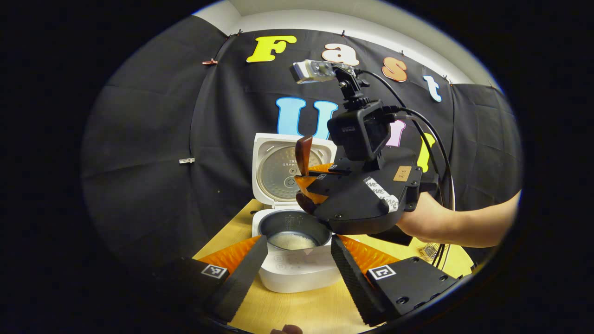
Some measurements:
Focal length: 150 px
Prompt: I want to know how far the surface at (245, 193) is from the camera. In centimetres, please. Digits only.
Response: 84.2

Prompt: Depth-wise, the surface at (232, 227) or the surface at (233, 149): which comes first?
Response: surface at (232, 227)

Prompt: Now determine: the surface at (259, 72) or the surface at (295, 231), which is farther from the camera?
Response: surface at (259, 72)

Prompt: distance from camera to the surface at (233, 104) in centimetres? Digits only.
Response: 71.4

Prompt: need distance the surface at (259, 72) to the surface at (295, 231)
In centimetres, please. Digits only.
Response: 92.0

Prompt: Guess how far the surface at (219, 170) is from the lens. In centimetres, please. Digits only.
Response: 80.3

